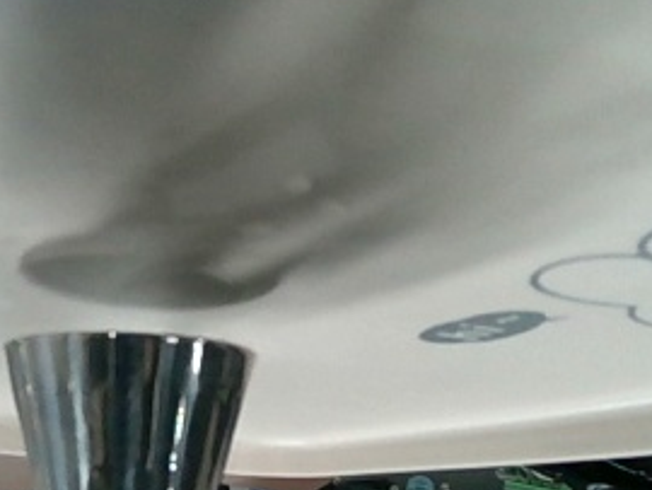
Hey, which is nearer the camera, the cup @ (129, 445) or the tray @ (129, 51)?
the tray
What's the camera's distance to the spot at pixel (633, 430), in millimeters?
252mm
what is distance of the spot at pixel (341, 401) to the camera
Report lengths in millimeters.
270mm
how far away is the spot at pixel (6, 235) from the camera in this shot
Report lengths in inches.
5.3in
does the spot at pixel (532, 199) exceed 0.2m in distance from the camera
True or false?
false
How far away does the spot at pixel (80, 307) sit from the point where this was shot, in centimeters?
17.6cm
